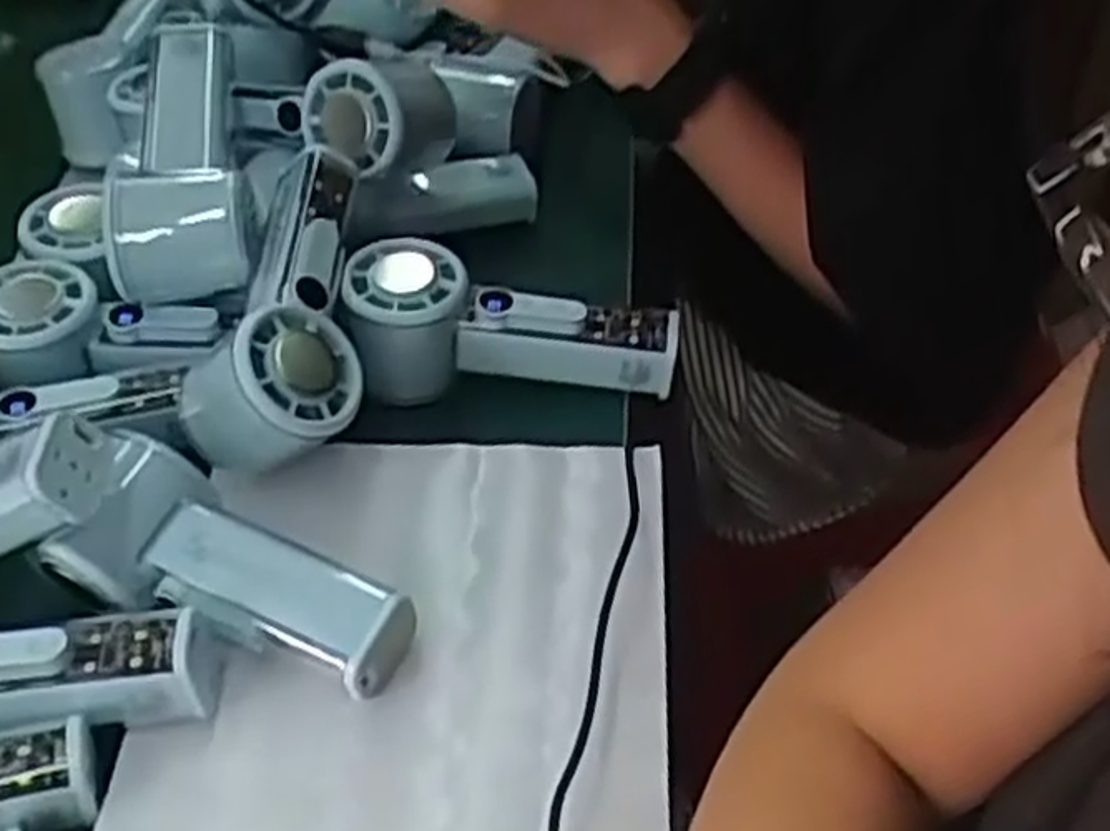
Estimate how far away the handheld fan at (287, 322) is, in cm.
52.4
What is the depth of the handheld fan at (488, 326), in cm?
55.5
